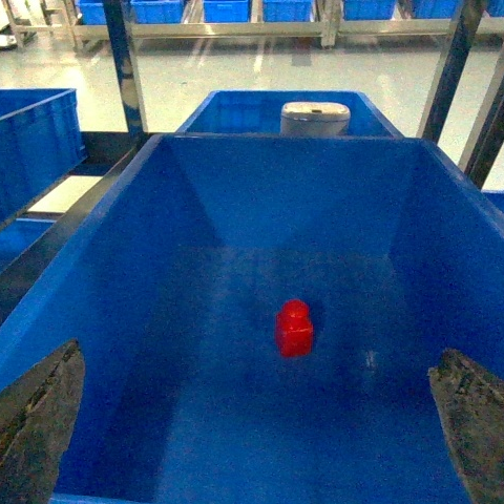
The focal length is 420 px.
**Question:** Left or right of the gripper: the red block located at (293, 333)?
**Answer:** Right

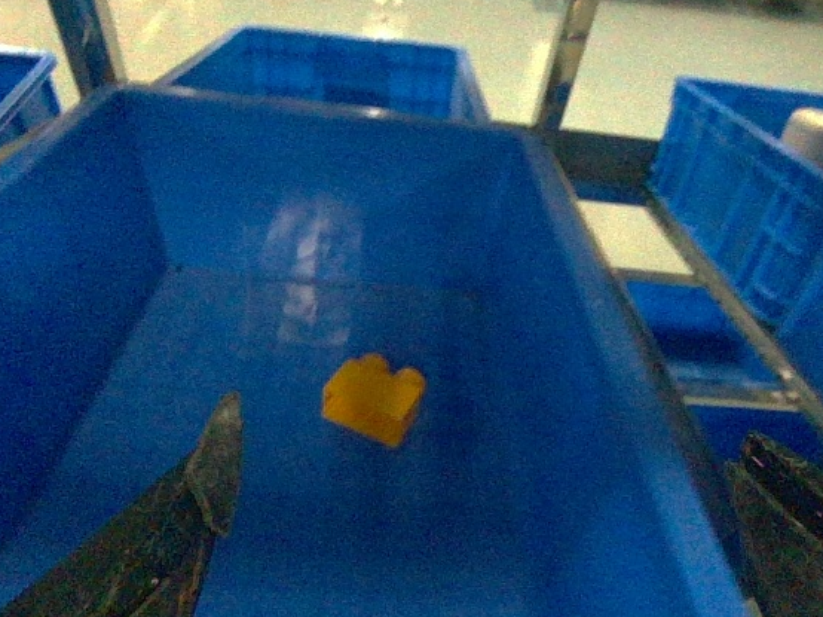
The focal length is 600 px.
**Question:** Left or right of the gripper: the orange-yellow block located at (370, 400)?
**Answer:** Left

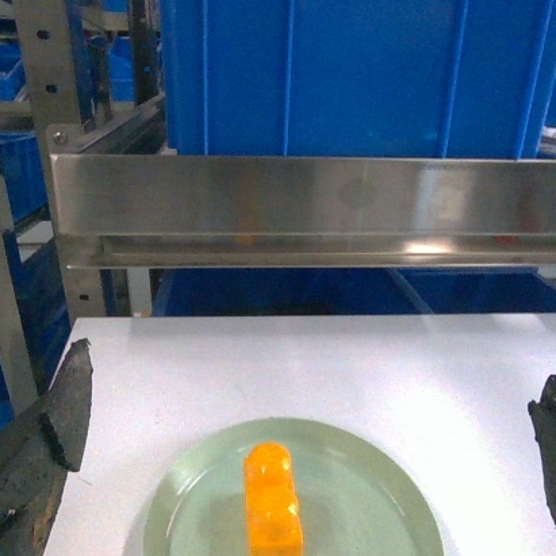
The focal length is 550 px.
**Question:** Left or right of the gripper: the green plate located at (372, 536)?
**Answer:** Right

